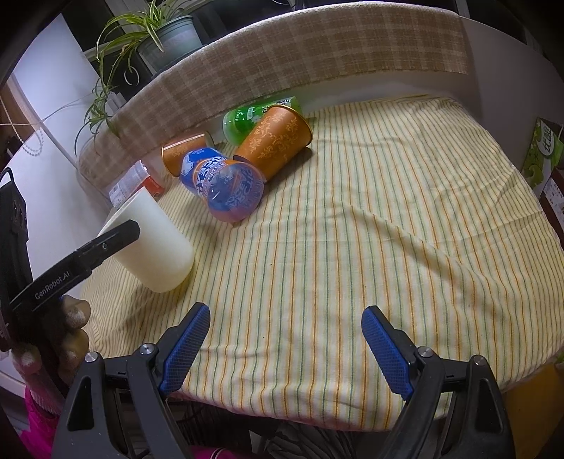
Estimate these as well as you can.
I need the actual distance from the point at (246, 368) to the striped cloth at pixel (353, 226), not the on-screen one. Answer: About 15.3 centimeters, straight-line.
